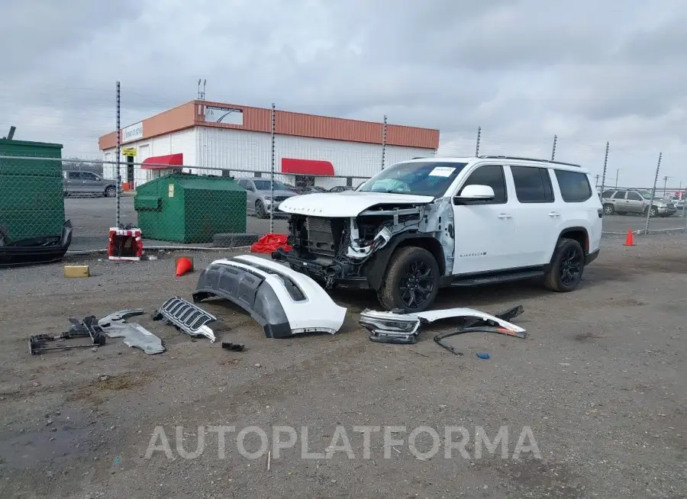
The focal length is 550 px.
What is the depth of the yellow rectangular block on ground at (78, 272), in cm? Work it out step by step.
Edges: (63, 271), (89, 271)
Physical span ≈ 37.7 cm
Apparent span = 89 − 63 = 26 px
Depth = focal length × physical span / apparent span = 550 × 37.7 / 26 = 797.5 cm
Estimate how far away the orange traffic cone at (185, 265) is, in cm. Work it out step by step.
Edges: (183, 256), (183, 275)
Physical span ≈ 29.7 cm
Apparent span = 275 − 256 = 19 px
Depth = focal length × physical span / apparent span = 550 × 29.7 / 19 = 859.7 cm
